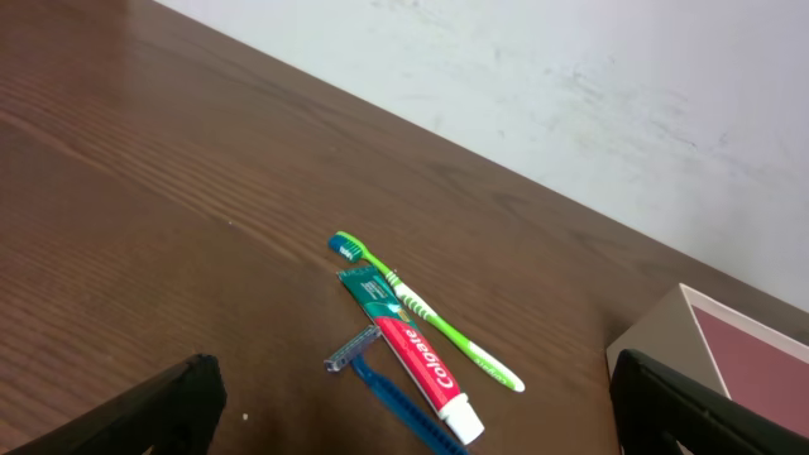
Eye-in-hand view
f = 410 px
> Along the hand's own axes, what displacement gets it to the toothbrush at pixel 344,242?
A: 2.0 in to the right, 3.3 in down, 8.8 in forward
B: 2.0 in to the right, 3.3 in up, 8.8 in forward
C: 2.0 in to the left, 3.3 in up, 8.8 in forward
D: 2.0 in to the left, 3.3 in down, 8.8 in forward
D
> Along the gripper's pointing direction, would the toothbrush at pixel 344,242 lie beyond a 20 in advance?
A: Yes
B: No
B
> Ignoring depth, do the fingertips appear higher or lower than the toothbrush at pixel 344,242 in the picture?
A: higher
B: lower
B
